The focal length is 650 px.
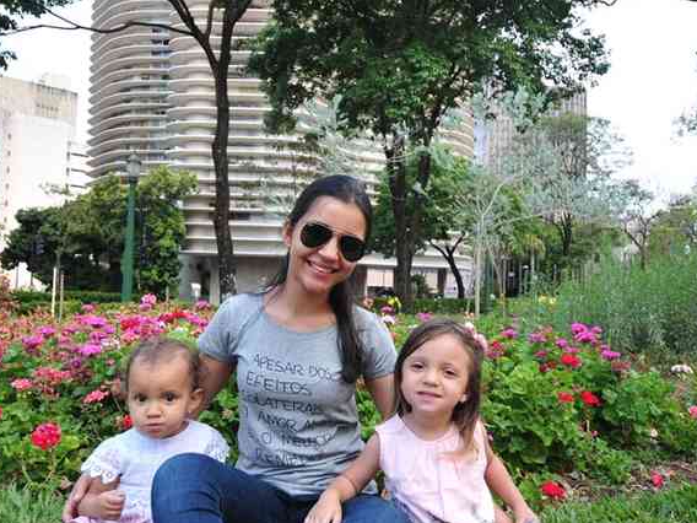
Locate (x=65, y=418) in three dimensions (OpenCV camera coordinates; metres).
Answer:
(-1.61, 0.89, 3.72)

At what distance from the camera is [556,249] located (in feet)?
155

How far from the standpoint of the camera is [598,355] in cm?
496

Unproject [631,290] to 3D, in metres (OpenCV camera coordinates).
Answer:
(3.35, 0.34, 7.72)

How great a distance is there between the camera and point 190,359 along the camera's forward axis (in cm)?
243

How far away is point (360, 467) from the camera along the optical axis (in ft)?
7.39

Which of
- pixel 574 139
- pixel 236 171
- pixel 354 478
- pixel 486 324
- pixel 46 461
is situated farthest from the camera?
pixel 236 171

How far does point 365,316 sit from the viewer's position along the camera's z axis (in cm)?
250

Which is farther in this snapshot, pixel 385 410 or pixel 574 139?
pixel 574 139

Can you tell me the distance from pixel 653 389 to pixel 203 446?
353 centimetres

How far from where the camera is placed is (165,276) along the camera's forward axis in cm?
4158

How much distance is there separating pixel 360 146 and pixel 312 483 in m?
23.8

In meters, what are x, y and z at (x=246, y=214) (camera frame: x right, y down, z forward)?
(-8.25, -3.81, 52.64)

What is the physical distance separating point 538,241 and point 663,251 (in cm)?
3218

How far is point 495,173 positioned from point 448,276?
5378cm

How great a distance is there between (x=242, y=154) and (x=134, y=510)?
162 ft

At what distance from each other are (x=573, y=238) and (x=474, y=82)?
27.7 meters

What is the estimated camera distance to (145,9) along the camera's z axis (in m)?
59.0

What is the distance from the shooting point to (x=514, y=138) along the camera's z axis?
2107cm

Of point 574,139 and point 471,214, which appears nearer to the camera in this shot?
point 471,214

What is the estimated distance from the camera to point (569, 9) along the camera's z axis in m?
16.5

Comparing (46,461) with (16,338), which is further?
(16,338)

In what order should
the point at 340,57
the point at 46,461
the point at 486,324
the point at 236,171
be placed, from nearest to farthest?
the point at 46,461, the point at 486,324, the point at 340,57, the point at 236,171
